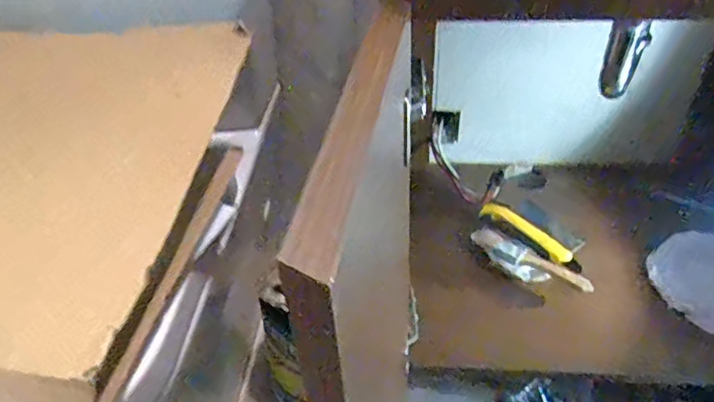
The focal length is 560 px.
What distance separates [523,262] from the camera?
0.774 m

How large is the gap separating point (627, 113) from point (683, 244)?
19.2 centimetres

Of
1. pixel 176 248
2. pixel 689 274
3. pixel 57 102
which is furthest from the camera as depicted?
pixel 689 274

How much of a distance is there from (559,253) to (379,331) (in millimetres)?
297

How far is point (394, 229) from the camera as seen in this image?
34.68 inches

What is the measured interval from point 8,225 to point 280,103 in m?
0.398

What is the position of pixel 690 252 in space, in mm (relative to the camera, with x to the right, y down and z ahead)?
(447, 69, 758)

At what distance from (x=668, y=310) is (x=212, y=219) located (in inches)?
26.54

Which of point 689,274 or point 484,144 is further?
point 484,144

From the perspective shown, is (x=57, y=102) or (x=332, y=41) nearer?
(x=57, y=102)

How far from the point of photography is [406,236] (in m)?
0.887

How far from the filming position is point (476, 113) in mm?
924

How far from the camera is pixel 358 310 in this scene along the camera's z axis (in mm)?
888

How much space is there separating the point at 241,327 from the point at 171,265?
1.255 ft

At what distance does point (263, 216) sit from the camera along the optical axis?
0.896 metres

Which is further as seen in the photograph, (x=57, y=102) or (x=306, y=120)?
(x=306, y=120)

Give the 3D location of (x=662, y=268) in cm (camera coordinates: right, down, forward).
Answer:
(43.1, 9.5, 79.8)

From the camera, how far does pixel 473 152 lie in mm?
1017

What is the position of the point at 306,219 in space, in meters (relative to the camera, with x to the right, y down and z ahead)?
(-0.079, 0.028, 0.888)

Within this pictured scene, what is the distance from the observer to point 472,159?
1.032 metres

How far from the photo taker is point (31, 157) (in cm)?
68.9

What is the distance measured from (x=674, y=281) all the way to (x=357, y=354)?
0.472 metres

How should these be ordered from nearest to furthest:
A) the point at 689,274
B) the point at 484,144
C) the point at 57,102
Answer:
the point at 57,102 < the point at 689,274 < the point at 484,144
